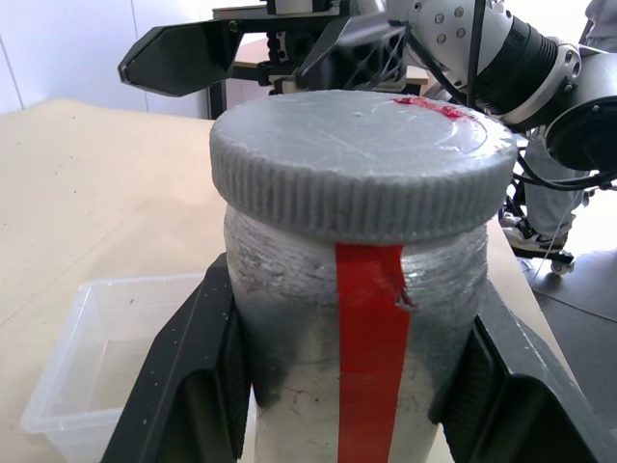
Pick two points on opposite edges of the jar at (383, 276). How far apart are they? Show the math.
Real size ≈ 4.2 cm
Edge pixels: (230, 276), (485, 276)
Size in the image = 485 - 230 = 255 px
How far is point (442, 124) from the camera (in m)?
0.065
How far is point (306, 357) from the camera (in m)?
0.061
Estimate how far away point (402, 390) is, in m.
0.062
